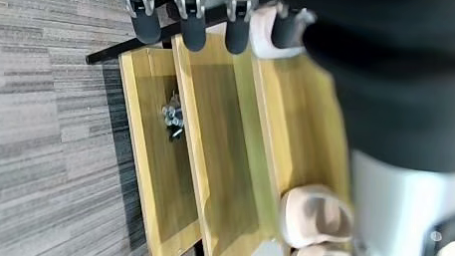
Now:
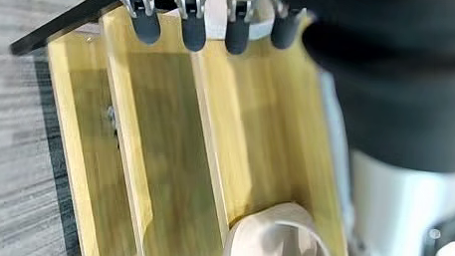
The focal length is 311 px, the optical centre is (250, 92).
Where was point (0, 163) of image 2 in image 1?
[81, 151]
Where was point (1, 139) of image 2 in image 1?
[81, 132]
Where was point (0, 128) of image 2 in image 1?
[80, 122]
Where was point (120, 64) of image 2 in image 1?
[187, 73]
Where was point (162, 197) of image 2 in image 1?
[215, 178]
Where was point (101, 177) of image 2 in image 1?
[158, 164]
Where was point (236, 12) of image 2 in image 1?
on the gripper
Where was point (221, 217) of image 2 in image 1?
[274, 189]
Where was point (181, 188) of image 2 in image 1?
[227, 172]
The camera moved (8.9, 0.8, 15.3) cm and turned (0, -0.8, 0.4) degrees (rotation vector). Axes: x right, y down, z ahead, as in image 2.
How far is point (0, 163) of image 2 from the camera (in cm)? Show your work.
Match in image 1: (81, 151)
Lens distortion: small
Without the rotation = (81, 151) rotated by (0, 0.8, -0.4) degrees = (87, 152)
Disparity in x = 87 - 0 = 87 px
Pixels from centre = 87 - 250 = -163 px
Depth = (focal length × move right - pixels from centre × move ahead) / disparity = (311 × 8.9 - (-163) × 15.3) / 87 = (2767.9 - (-2493.9)) / 87 = 5261.8 / 87 = 60.5 cm
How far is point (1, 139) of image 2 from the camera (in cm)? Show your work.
Match in image 1: (81, 132)
Lens distortion: small
Without the rotation = (81, 132) rotated by (0, 0.8, -0.4) degrees = (87, 133)
Disparity in x = 87 - 1 = 86 px
Pixels from centre = 87 - 250 = -163 px
Depth = (focal length × move right - pixels from centre × move ahead) / disparity = (311 × 8.9 - (-163) × 15.3) / 86 = (2767.9 - (-2493.9)) / 86 = 5261.8 / 86 = 61.2 cm
